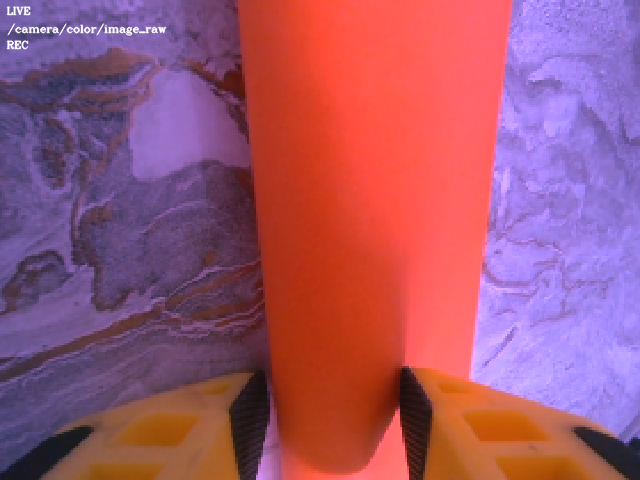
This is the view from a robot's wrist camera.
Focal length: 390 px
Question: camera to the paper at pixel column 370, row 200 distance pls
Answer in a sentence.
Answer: I'd say 7.6 cm.

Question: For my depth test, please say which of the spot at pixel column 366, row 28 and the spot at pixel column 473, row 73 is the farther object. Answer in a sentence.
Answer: It would be the spot at pixel column 473, row 73.

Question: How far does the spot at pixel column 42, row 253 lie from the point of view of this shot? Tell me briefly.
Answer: Around 6.1 cm.

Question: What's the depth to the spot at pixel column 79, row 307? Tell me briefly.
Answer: Roughly 6.6 cm.

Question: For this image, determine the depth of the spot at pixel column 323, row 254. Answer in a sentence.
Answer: The depth is 7.6 cm.

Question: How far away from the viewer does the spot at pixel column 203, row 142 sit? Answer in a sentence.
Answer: The camera is 7.0 cm from the spot at pixel column 203, row 142.

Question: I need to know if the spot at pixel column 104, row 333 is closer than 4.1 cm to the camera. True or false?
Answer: False.

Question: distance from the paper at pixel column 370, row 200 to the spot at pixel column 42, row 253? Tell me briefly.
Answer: Around 5.6 cm, point to point.

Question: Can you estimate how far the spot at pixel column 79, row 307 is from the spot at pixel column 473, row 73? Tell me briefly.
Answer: About 9.2 cm, straight-line.

